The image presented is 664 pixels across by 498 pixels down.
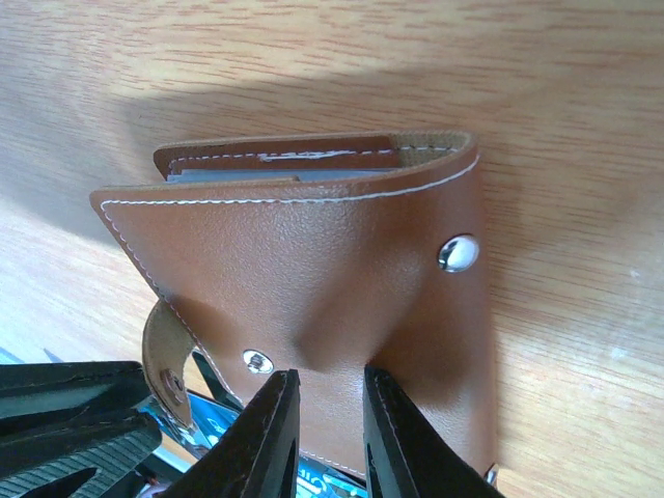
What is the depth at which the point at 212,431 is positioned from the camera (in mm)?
237

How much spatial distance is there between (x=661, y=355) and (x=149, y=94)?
10.8cm

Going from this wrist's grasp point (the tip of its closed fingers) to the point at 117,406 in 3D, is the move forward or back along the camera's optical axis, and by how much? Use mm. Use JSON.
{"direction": "forward", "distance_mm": 22}

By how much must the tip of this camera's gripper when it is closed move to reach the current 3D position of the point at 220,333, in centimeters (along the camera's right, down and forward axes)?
(-2.8, -1.2, 0.8)

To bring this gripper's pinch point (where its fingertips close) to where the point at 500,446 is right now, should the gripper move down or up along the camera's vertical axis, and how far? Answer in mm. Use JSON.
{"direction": "down", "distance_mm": 20}

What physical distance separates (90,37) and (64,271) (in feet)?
0.46

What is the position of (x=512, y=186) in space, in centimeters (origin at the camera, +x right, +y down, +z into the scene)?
(2.8, -0.9, 6.2)

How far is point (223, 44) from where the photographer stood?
0.229ft

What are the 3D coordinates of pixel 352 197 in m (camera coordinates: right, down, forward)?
(0.003, -0.007, 0.059)

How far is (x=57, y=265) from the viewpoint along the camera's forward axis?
18.7cm

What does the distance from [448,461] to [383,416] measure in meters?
0.02

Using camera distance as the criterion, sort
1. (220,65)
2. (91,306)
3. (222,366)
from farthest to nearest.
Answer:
(91,306) → (222,366) → (220,65)

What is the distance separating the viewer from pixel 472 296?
7.0 centimetres

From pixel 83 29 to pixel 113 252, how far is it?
85mm

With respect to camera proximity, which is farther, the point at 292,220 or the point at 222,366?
the point at 222,366

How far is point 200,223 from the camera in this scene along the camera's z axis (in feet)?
0.25

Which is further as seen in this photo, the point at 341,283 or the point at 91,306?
the point at 91,306

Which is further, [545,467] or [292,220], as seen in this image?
[545,467]

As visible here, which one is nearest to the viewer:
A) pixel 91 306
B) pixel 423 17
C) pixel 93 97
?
pixel 423 17

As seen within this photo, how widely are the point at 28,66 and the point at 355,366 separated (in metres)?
0.11

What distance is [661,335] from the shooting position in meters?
0.07

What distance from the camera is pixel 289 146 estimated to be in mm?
74

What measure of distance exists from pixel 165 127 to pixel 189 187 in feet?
0.09

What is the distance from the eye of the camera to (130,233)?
0.09 metres

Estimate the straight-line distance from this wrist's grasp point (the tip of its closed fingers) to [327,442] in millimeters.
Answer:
38

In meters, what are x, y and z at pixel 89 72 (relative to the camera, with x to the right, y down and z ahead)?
(-0.054, -0.039, 0.091)

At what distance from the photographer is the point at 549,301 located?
0.07 m
